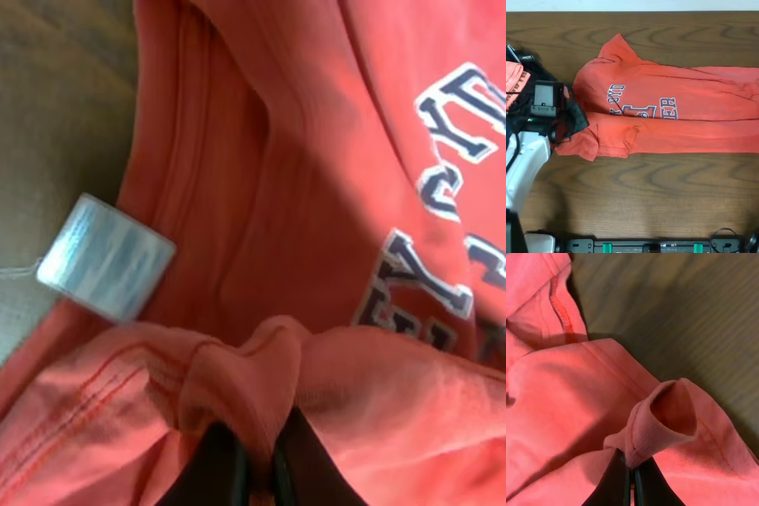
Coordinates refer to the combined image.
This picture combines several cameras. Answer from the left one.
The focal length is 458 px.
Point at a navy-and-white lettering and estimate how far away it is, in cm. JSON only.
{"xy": [487, 258], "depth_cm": 22.8}
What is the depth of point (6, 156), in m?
0.15
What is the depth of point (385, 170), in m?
0.19
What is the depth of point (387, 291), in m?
0.19
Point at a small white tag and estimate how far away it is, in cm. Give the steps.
Position in the image: (105, 256)
Edge pixels: (57, 233), (153, 289)
Size in the image = √((153 − 57)² + (289 − 233)²) = 111 px
Real size ≈ 3.7 cm
Depth = focal length × real size / size in the image = 458 × 3.7 / 111 = 15.3 cm
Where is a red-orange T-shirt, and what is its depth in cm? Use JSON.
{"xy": [284, 168], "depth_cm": 17.7}
